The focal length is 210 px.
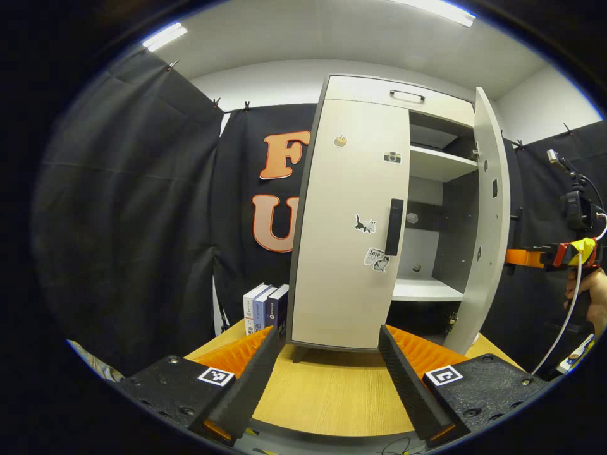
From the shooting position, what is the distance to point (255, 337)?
0.125m

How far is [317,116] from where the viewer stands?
0.510 meters

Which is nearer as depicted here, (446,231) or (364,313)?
(364,313)

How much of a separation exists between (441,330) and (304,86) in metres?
1.745

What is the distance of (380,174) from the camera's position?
0.478 m

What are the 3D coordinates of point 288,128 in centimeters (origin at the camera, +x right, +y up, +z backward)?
(-10.9, 68.1, -109.7)

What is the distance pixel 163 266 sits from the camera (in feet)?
2.620

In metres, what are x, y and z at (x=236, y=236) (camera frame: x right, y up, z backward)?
(-0.411, -0.061, -1.180)

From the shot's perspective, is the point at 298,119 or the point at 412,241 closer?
the point at 412,241

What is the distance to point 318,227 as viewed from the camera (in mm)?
510

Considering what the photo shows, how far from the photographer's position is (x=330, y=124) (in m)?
0.502

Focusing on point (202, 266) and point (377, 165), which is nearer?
point (377, 165)

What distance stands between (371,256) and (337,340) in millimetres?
313

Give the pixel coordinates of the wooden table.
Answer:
[332, 392]

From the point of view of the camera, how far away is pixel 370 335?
1.621 ft

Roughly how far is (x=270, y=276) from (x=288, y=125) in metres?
1.036

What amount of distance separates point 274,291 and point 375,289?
343mm

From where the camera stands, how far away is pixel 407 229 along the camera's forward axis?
0.744 metres

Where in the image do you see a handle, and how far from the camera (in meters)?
(406,95), 0.453 meters
